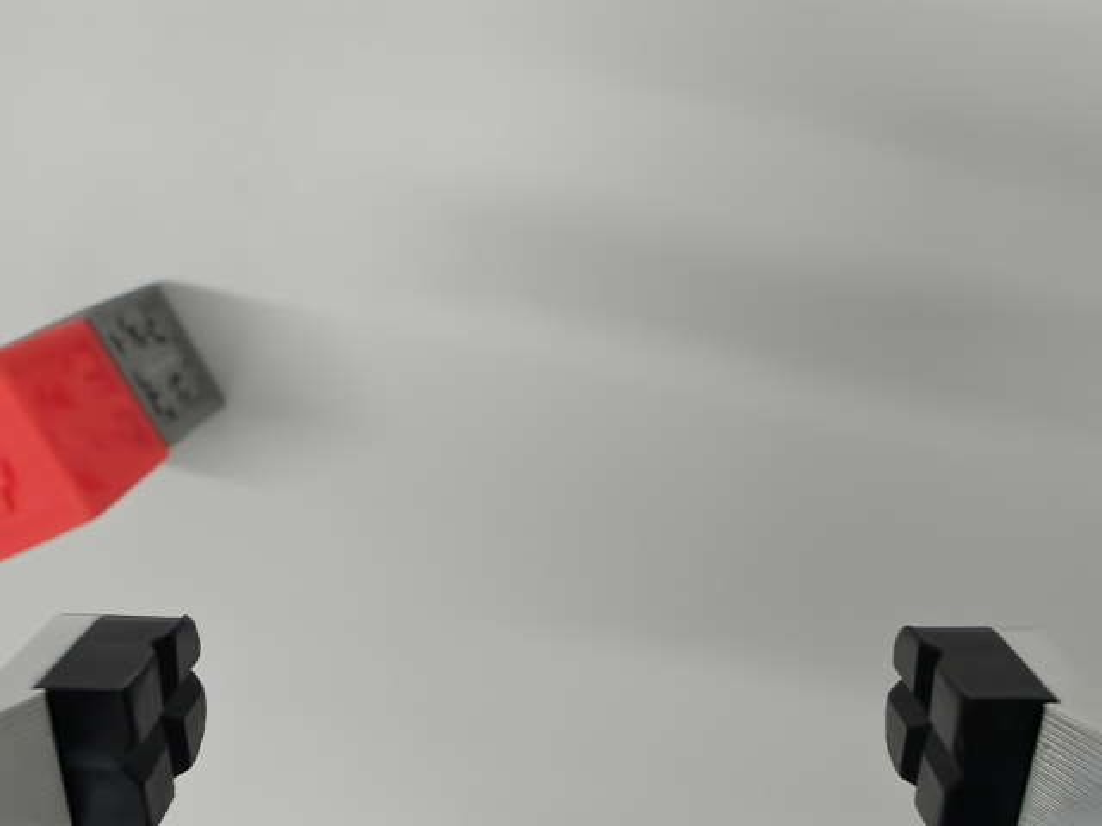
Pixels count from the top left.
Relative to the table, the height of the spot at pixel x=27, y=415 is 105 millimetres.
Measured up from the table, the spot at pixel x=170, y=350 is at 17 millimetres.
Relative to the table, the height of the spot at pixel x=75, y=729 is 266 millimetres.
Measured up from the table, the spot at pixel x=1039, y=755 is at 265 millimetres.
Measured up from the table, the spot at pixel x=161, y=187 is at 0 millimetres.
